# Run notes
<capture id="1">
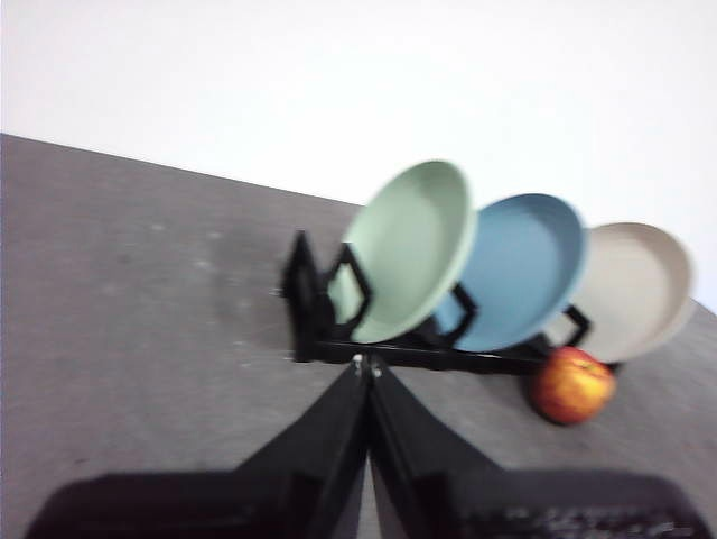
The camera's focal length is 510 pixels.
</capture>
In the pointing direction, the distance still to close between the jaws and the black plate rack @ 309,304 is 315 mm.
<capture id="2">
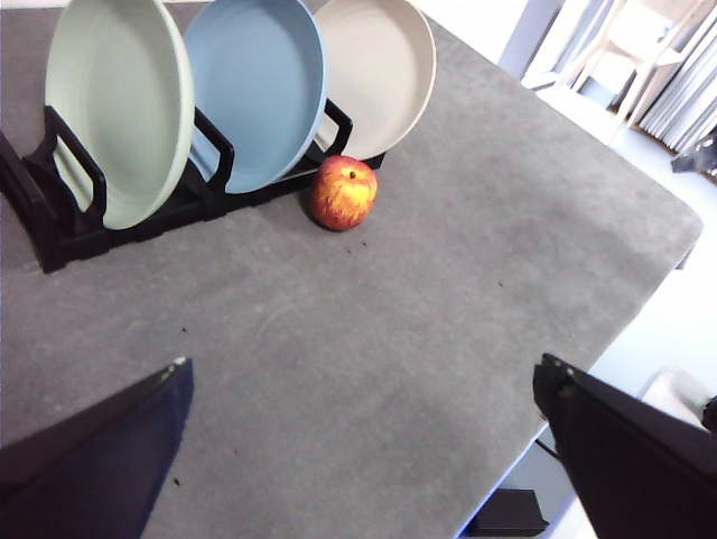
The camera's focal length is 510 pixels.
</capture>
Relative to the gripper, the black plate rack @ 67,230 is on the left.
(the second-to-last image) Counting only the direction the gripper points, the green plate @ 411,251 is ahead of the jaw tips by 391 mm.
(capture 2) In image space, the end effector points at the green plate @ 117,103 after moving up.
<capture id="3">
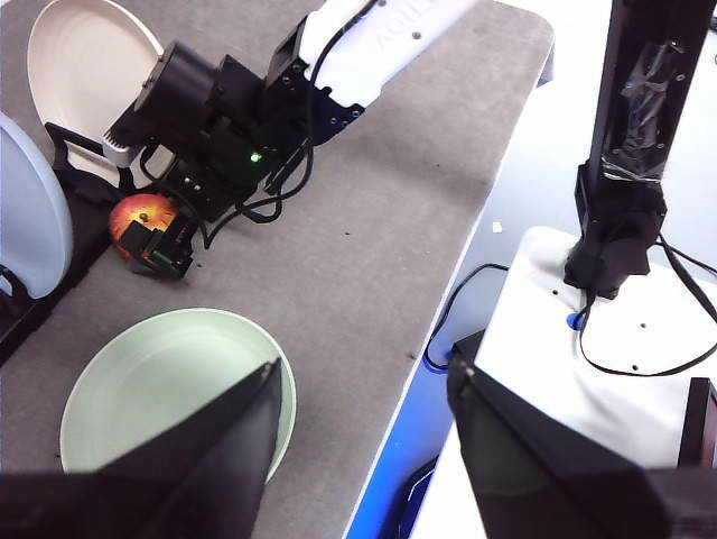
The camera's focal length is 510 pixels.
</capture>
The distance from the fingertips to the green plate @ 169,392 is 415 mm.
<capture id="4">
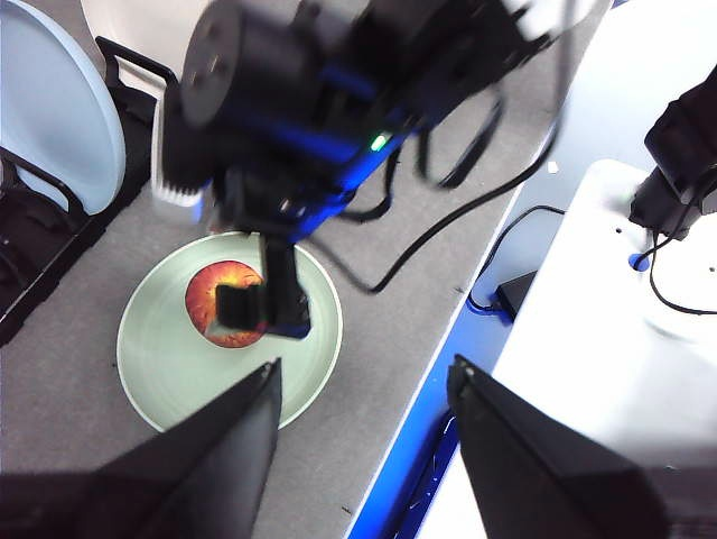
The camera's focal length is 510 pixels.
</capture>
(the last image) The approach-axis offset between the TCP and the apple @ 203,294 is 289 mm.
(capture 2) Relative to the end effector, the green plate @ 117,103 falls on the left.
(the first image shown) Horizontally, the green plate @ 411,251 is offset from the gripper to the right.
